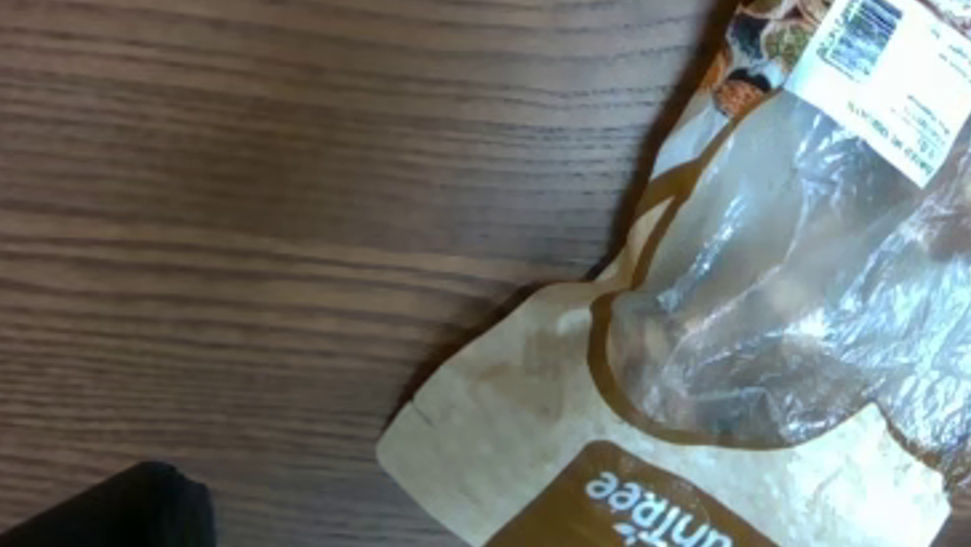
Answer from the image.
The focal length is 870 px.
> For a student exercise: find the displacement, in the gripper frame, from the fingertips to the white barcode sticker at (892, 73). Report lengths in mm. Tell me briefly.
About 71mm to the right, 6mm up and 143mm forward.
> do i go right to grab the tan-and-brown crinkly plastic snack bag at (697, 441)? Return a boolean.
true
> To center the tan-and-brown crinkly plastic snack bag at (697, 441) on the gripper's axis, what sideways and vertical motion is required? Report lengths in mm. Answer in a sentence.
To line the gripper up with the tan-and-brown crinkly plastic snack bag at (697, 441) in its own frame, it should move 22mm to the right and 80mm down.
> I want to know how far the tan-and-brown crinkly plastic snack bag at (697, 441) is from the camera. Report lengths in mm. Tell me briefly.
Roughly 224mm from the viewpoint.
